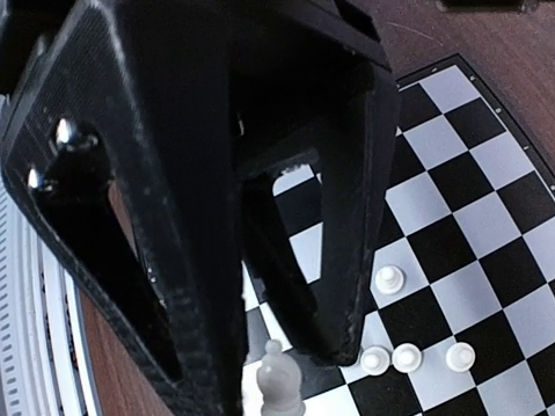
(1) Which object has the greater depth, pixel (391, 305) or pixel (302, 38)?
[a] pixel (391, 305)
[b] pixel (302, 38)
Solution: [a]
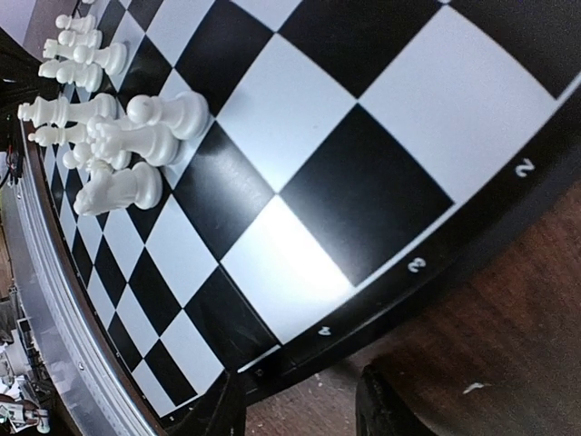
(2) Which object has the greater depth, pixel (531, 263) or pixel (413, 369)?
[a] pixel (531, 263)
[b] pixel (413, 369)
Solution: [b]
